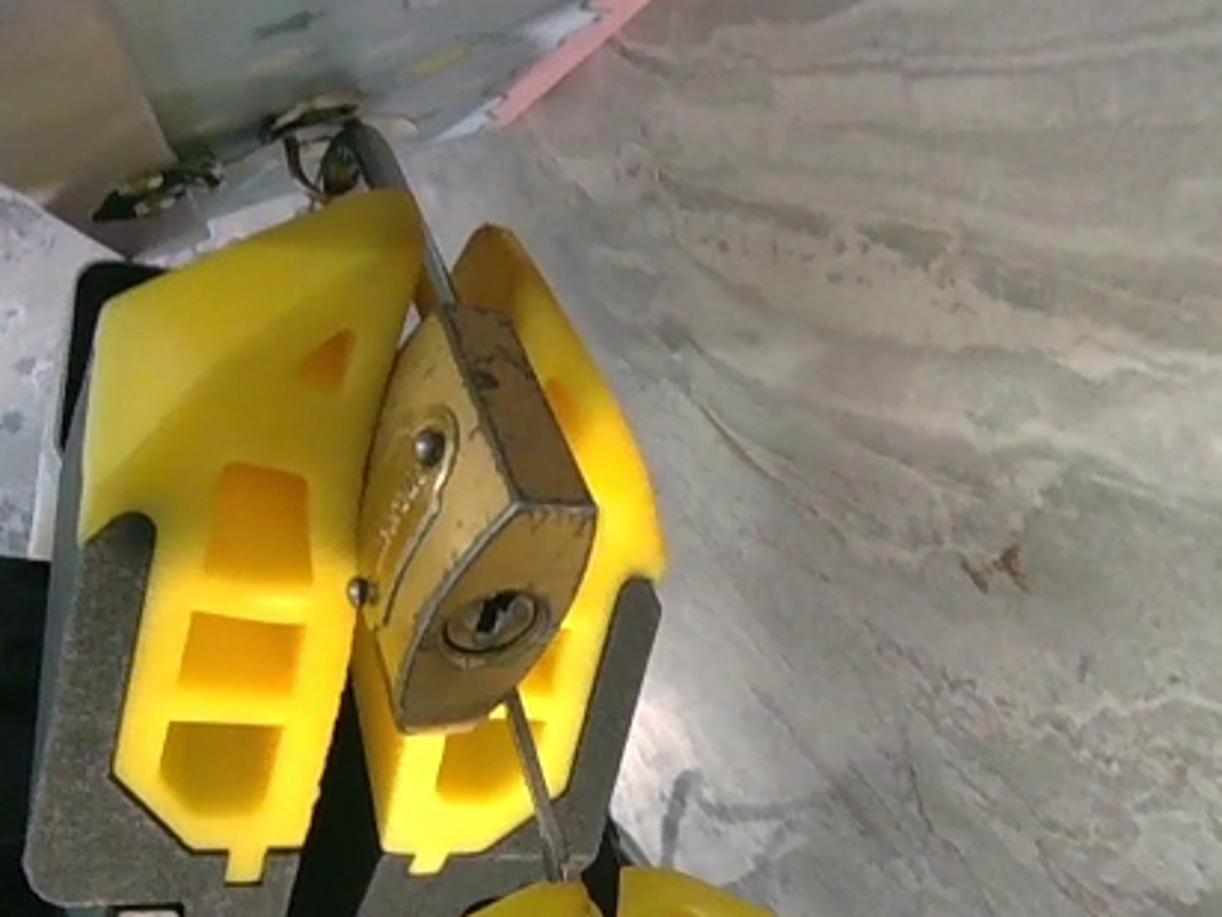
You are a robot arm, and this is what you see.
<question>Estimate the actual length of the padlock at (473, 532). Give it in mm. Roughly is fine. Just the number.</question>
<answer>37</answer>
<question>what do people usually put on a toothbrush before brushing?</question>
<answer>toothpaste</answer>
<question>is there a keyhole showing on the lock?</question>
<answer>yes, you can see a keyhole on it.</answer>
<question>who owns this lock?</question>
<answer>can't tell from the photo</answer>
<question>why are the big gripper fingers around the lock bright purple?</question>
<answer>they're actually yellow, not purple.</answer>
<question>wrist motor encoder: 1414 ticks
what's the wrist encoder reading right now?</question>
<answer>the wrist encoder reads 1414 ticks.</answer>
<question>What is the distance between the camera and the padlock at (473, 532)? Give it in mm. Roughly is fine. Just the number.</question>
<answer>91</answer>
